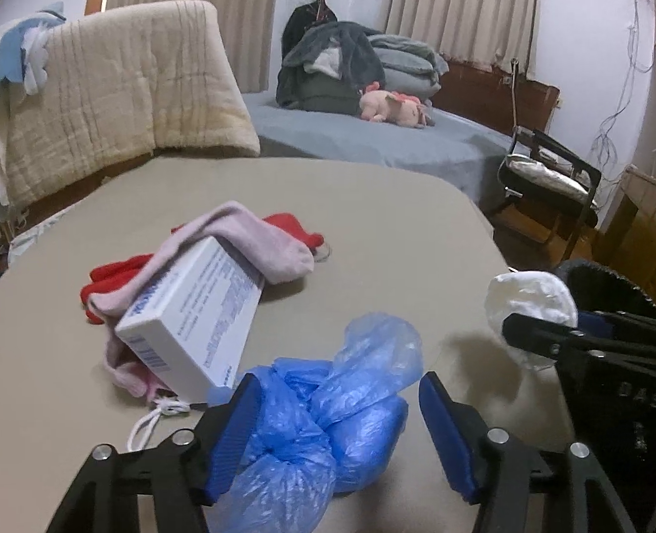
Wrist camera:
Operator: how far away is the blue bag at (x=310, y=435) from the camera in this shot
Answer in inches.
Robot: 3.9 inches
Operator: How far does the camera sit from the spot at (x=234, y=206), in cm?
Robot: 17.1 centimeters
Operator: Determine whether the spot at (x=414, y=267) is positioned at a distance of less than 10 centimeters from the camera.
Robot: no
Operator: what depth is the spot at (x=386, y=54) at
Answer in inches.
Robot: 47.3 inches
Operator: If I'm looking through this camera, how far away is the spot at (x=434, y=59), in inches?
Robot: 46.1 inches
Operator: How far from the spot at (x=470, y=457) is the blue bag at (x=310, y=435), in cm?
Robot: 6.1 centimeters
